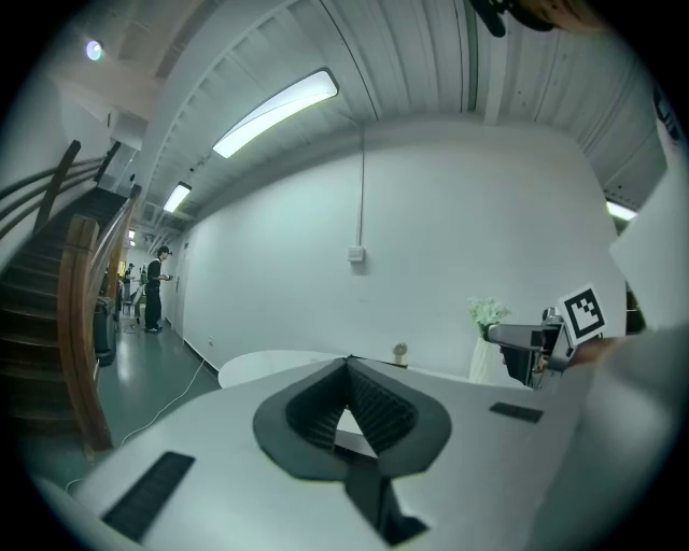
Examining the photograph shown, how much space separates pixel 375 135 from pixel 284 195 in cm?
93.3

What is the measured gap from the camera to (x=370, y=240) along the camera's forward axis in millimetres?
935

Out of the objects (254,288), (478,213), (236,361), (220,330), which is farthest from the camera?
(220,330)

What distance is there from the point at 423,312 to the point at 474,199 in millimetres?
693

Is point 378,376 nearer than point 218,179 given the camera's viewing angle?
Yes

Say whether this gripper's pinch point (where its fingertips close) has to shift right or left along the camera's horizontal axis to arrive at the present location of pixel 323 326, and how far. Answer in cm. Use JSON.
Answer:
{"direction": "left", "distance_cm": 13.7}

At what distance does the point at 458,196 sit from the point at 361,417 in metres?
1.070

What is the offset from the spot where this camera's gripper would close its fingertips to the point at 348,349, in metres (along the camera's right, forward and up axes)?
(0.014, 0.780, -0.364)

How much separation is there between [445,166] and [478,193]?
27.1cm

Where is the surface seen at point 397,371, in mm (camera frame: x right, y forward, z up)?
(32, 87, -57)

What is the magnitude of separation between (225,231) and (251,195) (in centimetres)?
58.9

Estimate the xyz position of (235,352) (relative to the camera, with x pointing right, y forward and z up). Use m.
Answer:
(-1.076, 1.345, -0.748)

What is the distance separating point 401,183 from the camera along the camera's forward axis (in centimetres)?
90.8

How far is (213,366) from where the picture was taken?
59.92 inches

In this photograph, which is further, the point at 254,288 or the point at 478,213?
the point at 254,288

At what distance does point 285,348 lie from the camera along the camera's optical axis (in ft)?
3.542

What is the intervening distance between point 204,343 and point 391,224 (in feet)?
8.481

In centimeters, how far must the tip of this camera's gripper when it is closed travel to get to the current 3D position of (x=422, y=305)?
76.7

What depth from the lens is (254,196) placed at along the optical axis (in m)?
1.591

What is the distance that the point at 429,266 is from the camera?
78.1 cm

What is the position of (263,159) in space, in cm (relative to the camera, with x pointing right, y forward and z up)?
(-98.3, 160.0, 142.2)

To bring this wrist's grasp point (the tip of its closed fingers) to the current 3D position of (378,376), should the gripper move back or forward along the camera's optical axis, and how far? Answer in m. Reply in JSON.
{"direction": "back", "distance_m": 0.026}

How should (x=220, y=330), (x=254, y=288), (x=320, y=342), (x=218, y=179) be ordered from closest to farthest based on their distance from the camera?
(x=320, y=342), (x=254, y=288), (x=220, y=330), (x=218, y=179)

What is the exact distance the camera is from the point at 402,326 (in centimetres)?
79.1

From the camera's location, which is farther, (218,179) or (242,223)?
(218,179)

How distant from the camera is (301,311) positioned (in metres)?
1.066

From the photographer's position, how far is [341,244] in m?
1.013
